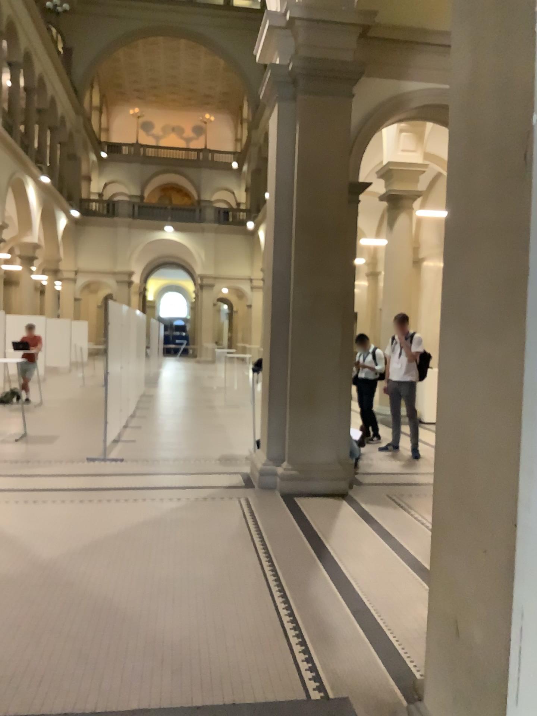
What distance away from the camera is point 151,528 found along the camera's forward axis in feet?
15.4

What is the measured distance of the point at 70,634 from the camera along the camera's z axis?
9.94 feet

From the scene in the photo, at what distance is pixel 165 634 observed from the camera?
306 centimetres

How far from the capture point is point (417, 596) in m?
3.62

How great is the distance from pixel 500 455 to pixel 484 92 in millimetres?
1064

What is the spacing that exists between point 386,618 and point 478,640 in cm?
170

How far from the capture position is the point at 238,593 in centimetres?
358

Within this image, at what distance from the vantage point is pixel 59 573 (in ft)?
12.4

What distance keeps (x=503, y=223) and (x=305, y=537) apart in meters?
3.48

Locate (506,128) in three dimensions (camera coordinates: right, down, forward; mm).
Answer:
(653, -605, 1646)

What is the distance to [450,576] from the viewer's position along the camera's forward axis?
1932 millimetres

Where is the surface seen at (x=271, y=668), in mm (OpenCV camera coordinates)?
(18, 1462, 2766)

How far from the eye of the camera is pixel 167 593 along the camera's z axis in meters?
3.55

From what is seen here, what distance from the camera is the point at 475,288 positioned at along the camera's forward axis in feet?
5.95

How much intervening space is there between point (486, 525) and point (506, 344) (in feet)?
1.69

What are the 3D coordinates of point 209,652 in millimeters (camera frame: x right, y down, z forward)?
(-278, 1453, 2902)
